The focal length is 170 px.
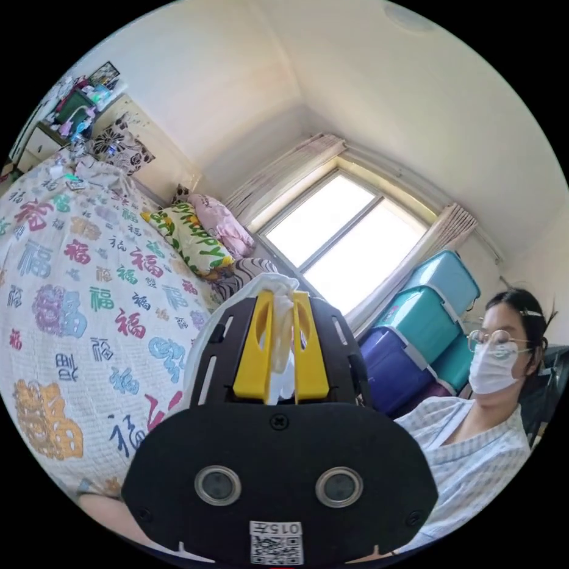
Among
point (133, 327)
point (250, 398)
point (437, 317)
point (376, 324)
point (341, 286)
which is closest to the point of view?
point (250, 398)

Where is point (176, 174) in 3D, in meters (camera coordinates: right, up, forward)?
(-1.370, 1.407, 1.663)

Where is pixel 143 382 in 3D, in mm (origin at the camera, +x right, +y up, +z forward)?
(-449, -307, 378)

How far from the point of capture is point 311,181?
7.287 feet

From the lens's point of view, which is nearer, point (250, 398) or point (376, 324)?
point (250, 398)

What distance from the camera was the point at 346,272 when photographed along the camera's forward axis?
182.9 cm

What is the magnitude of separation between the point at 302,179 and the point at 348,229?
0.94m

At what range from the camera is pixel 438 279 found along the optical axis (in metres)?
0.79

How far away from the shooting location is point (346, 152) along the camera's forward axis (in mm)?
2062

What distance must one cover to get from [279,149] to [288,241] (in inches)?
65.82

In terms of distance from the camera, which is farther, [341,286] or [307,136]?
[307,136]

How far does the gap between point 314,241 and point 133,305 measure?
1.91 metres

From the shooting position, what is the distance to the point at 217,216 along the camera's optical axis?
153.2cm

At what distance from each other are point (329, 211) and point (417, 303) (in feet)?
5.58

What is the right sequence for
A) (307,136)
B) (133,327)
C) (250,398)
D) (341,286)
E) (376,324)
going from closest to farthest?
(250,398) → (133,327) → (376,324) → (341,286) → (307,136)

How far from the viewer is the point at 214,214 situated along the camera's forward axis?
5.045ft

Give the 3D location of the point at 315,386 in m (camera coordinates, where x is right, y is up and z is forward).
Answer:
(0.013, -0.041, 0.062)

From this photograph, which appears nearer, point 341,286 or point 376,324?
point 376,324

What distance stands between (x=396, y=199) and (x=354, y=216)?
2.332 feet

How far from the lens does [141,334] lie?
49.7 cm

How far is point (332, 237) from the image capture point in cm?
194.3

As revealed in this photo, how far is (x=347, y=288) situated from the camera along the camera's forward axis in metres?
1.77

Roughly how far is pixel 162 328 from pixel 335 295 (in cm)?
159.5
